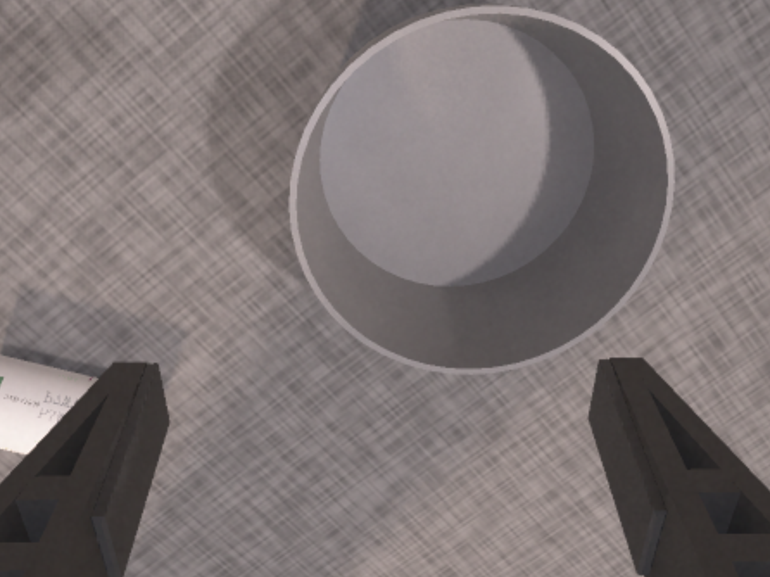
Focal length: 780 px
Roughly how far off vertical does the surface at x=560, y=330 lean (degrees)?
3

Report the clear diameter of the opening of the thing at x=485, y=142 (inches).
5

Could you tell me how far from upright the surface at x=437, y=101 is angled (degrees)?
90

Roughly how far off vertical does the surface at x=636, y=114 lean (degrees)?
6

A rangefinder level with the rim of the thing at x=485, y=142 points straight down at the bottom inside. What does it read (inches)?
2

